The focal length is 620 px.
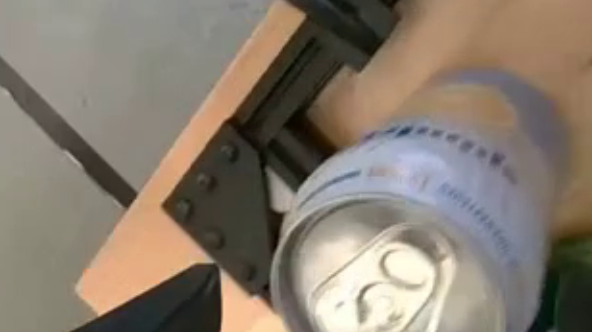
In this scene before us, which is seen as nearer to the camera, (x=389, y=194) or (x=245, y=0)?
(x=389, y=194)

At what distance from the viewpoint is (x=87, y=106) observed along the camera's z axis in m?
1.457

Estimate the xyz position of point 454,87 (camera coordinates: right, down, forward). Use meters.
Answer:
(0.053, -0.026, 0.206)

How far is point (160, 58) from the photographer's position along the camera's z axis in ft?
4.338

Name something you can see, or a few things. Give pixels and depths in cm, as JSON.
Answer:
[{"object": "silver-grey can", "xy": [425, 267], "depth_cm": 13.2}]

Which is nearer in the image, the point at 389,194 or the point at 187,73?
the point at 389,194

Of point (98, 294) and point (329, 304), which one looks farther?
point (98, 294)

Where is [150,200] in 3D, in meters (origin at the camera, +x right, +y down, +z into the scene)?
(-0.074, 0.018, 0.323)

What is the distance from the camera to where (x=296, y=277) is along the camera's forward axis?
0.149 m

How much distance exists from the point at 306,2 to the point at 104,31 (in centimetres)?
124.5

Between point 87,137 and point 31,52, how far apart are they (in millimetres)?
232

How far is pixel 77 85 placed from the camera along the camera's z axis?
1.449 metres

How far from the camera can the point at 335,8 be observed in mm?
216

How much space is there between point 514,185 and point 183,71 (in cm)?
121.2

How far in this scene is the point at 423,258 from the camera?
131 mm

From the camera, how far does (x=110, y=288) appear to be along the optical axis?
1.176 feet

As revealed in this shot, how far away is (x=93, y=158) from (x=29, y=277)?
0.498 metres

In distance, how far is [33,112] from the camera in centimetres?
154.0
